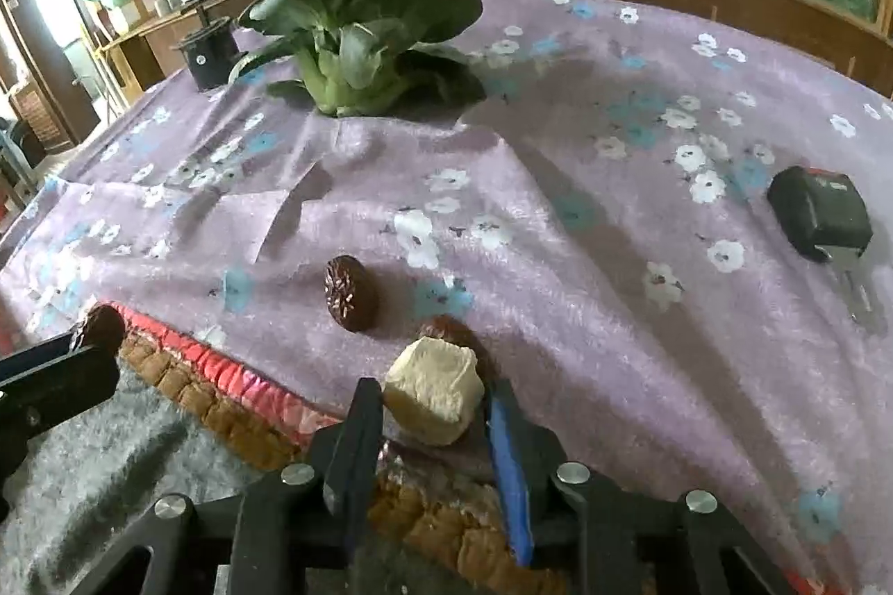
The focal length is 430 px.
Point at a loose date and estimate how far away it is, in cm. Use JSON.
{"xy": [351, 293], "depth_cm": 15.3}
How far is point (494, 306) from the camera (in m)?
0.15
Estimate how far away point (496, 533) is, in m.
0.10
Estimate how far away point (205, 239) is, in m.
0.21
